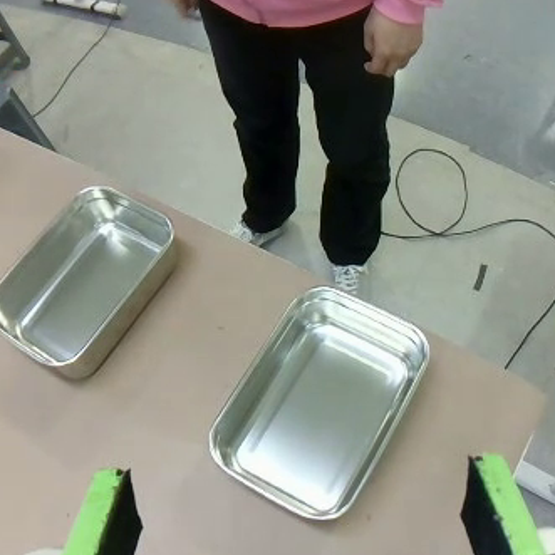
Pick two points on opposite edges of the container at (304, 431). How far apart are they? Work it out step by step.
True size ~ 13.4 cm
Opposite edges: (255, 360), (388, 440)
Apparent size = sqrt((388 - 255)**2 + (440 - 360)**2) = 155 px
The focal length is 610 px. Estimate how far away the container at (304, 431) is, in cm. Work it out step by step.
Depth = focal length * true size / apparent size = 610 * 13.4 / 155 = 52.7 cm
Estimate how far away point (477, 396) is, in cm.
53.8
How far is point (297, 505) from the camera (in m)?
0.48
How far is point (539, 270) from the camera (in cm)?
162.6
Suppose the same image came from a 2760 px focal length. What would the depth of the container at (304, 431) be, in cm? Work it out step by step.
Depth = focal length * true size / apparent size = 2760 * 13.4 / 155 = 238.6 cm
